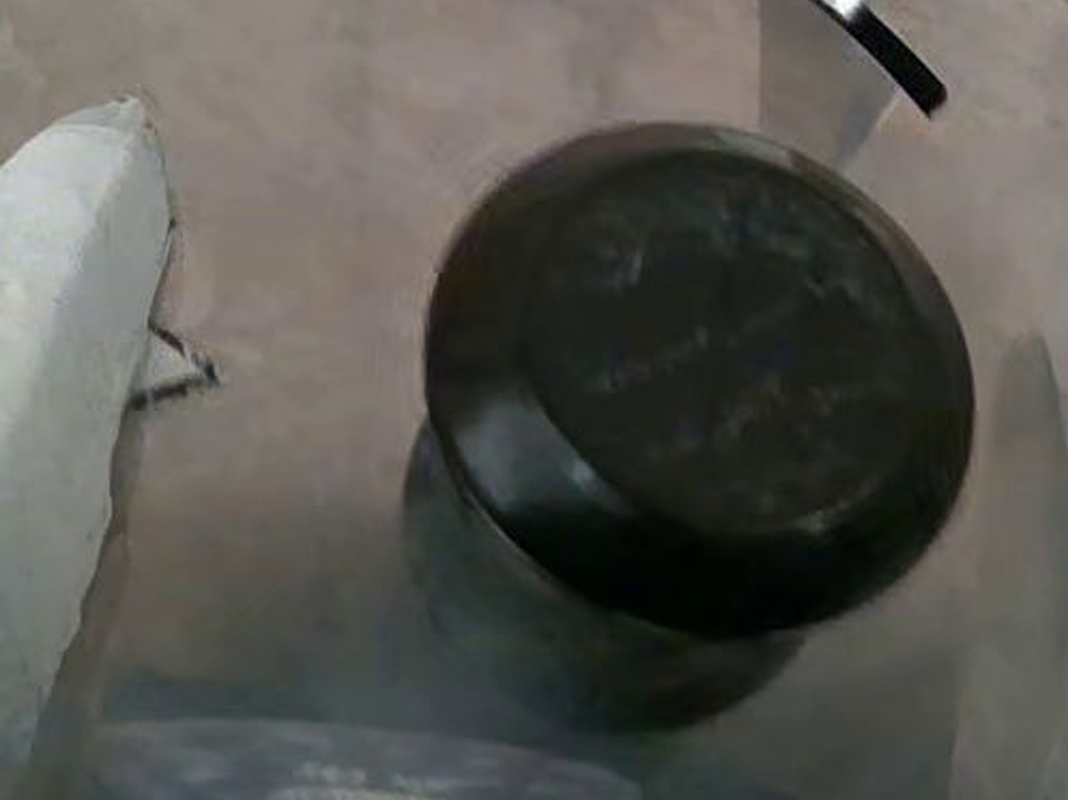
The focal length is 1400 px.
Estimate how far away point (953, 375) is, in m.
0.111
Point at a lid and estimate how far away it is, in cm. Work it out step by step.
Pixel: (697, 353)
Endpoints: (502, 182), (897, 578)
Span in pixels = √((897 - 502)² + (578 - 182)²) = 559 px
Real span ≈ 4.4 cm
Depth = focal length × real span / span in pixels = 1400 × 4.4 / 559 = 11.0 cm
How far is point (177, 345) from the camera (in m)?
0.125
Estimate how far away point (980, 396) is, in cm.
13.9
